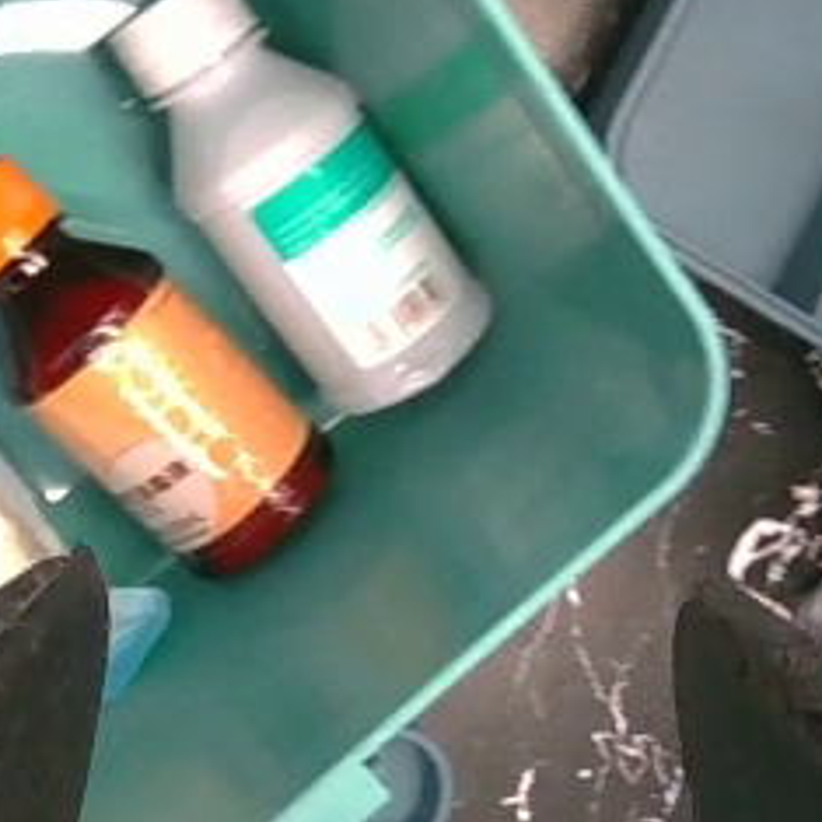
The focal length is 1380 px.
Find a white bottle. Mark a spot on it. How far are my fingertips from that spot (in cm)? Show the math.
Where the fingertips would meet: at (381, 589), depth ~ 14.9 cm
White bottle: at (327, 232), depth ~ 29.0 cm
Ahead = object depth - fingertip depth = 29.0 - 14.9 = 14.1 cm
Right of the fingertips ~ -1.3 cm
Down from the fingertips ~ -5.7 cm
Straight-line distance = sqrt(ahead**2 + right**2 + down**2) = sqrt(14.1**2 + (-1.3)**2 + (-5.7)**2) = 15.3 cm
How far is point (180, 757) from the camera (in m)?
0.265
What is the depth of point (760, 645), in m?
0.114
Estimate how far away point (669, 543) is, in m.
0.388
